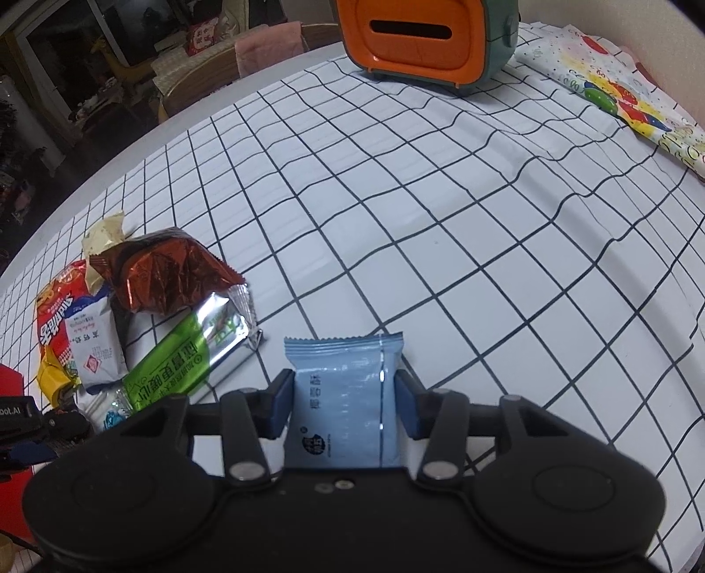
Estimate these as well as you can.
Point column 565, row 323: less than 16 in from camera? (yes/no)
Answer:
Yes.
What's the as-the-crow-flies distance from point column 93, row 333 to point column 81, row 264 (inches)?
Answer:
Approximately 5.4 in.
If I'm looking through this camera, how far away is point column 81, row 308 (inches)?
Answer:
The depth is 7.8 in.
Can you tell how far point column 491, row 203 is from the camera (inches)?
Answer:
Estimated at 8.9 in.
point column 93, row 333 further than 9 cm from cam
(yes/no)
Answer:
Yes.
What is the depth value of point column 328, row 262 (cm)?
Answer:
I'd say 22.9 cm.
